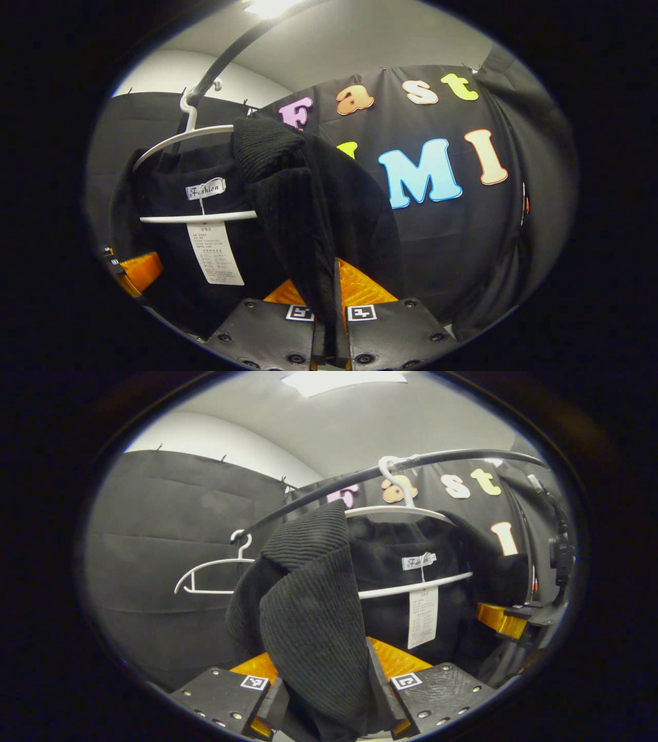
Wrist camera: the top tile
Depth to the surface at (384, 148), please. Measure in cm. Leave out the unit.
72.0
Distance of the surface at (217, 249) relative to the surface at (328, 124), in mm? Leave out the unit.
901
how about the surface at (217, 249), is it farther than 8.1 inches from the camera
no
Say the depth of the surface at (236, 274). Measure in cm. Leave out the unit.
12.6
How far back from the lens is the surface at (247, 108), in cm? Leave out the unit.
119.4
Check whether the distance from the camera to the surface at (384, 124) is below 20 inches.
no
